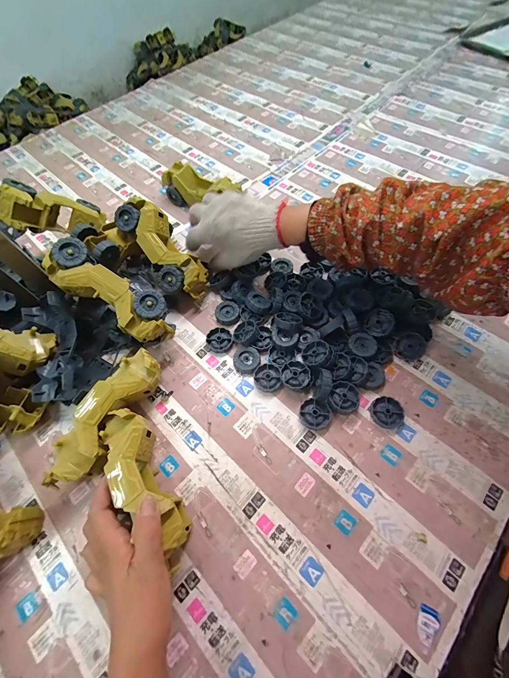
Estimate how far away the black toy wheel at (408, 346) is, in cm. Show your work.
Endpoints: (393, 346), (427, 346)
Real span ≈ 4.7 cm
Span in pixels = 427 - 393 = 34 px
Focal length ≈ 290 px
Depth = focal length · real span / span in pixels = 290 · 4.7 / 34 = 40.1 cm
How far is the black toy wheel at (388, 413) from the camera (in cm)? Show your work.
Endpoints: (369, 413), (404, 413)
Real span ≈ 4.6 cm
Span in pixels = 404 - 369 = 35 px
Depth = focal length · real span / span in pixels = 290 · 4.6 / 35 = 38.1 cm
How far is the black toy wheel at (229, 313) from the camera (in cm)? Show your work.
Endpoints: (214, 313), (240, 313)
Real span ≈ 4.0 cm
Span in pixels = 240 - 214 = 26 px
Depth = focal length · real span / span in pixels = 290 · 4.0 / 26 = 44.6 cm
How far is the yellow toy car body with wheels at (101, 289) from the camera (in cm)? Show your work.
Endpoints: (46, 253), (171, 336)
Real span ≈ 20.3 cm
Span in pixels = √((171 - 46)² + (336 - 253)²) = 150 px
Depth = focal length · real span / span in pixels = 290 · 20.3 / 150 = 39.2 cm
